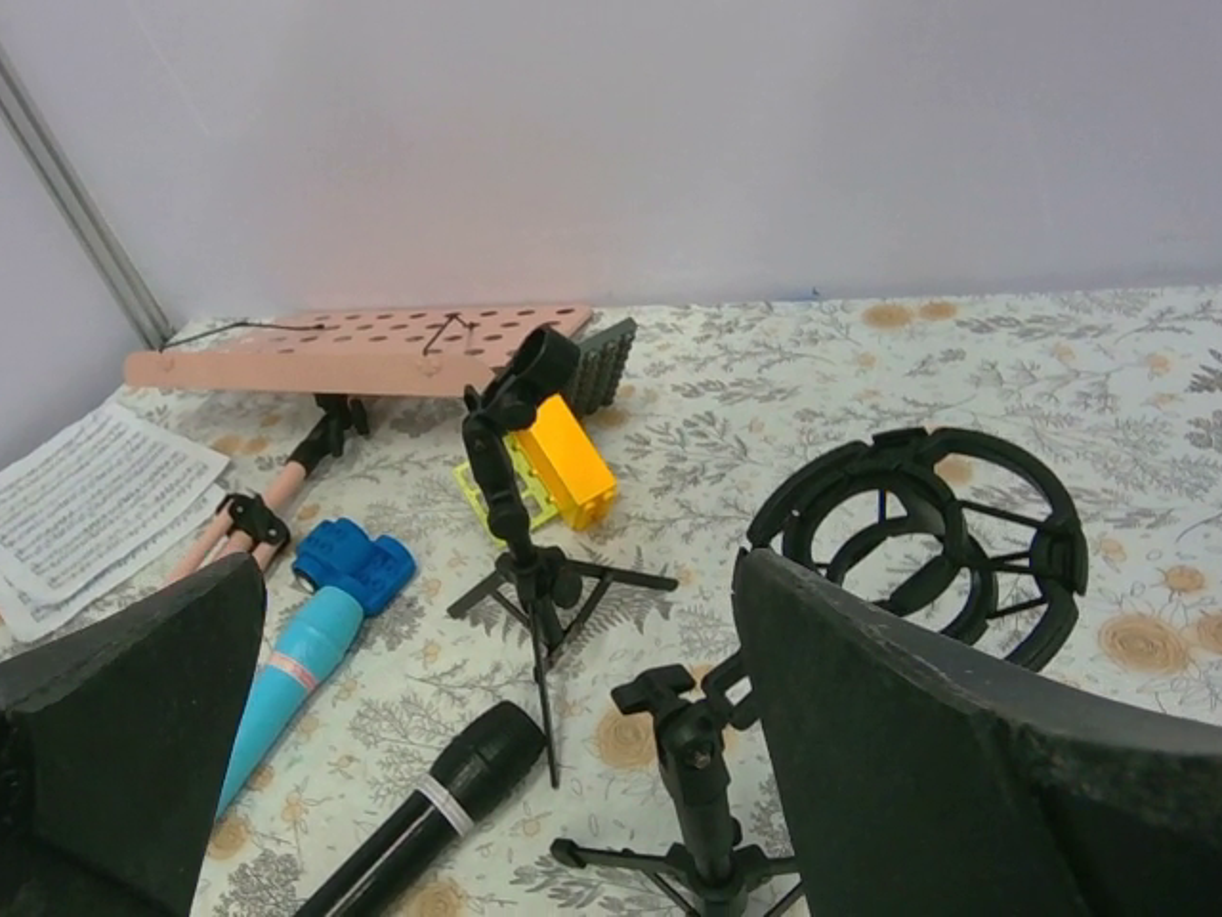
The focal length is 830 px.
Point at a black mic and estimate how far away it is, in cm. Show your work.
Position in the image: (480, 768)
Edges: (402, 805), (446, 848)
Apparent size = √((446 − 402)² + (848 − 805)²) = 62 px
True size ≈ 3.2 cm
Distance from the camera = focal length × true size / apparent size = 830 × 3.2 / 62 = 42.8 cm
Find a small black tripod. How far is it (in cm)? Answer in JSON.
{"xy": [716, 868], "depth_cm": 30.8}
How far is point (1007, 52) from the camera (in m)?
0.588
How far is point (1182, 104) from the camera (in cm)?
57.4
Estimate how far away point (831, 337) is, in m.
0.714
